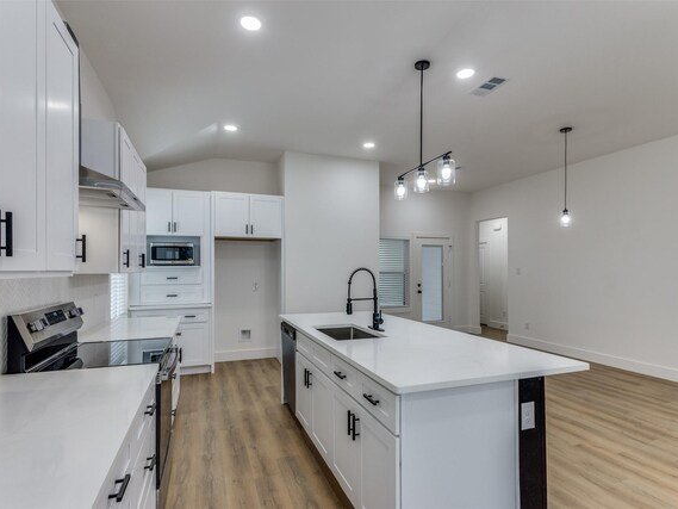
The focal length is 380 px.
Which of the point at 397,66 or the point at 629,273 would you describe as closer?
the point at 397,66

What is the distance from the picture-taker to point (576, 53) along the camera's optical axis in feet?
9.05

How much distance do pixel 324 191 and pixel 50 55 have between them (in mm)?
4135

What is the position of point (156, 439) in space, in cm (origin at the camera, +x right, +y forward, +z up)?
(-93, 194, -95)

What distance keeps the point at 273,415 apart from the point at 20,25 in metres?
3.29

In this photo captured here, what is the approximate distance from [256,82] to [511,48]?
6.54 feet

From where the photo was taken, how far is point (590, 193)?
5.49 metres

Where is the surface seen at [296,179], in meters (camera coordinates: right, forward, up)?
(-0.60, 5.27, 1.04)

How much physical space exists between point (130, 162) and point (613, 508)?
3.72 metres

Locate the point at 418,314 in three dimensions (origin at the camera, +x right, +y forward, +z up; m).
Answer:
(1.54, 7.33, -1.15)

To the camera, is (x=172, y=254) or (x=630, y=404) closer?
(x=630, y=404)

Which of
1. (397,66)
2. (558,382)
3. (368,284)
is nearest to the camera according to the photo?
(397,66)

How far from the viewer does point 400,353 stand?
84.3 inches

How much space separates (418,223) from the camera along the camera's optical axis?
24.4 feet

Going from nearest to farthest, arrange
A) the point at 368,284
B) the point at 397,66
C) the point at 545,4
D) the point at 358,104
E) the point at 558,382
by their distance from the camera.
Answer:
1. the point at 545,4
2. the point at 397,66
3. the point at 358,104
4. the point at 558,382
5. the point at 368,284

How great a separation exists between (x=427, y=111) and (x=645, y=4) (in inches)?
71.7

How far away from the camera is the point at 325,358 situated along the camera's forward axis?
2517 millimetres

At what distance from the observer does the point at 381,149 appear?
5.12m

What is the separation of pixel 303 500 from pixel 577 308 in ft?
16.7

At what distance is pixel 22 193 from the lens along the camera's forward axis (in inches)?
45.3

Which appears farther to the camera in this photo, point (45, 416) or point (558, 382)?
point (558, 382)

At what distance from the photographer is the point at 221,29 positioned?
7.99ft

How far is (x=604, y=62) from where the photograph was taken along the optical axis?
289 centimetres
